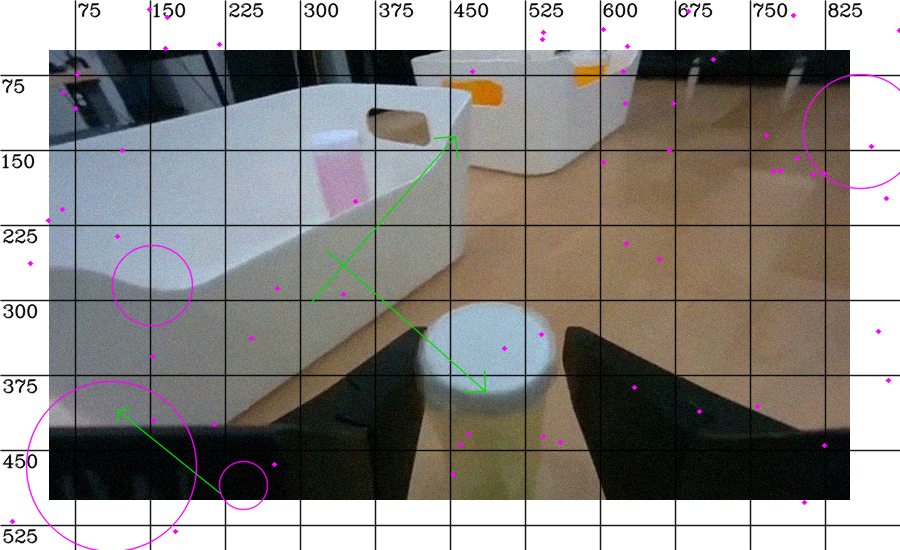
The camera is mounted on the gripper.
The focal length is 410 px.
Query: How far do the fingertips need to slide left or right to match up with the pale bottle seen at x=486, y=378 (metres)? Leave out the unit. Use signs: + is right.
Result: -0.004
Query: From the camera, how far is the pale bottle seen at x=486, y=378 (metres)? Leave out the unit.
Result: 0.076
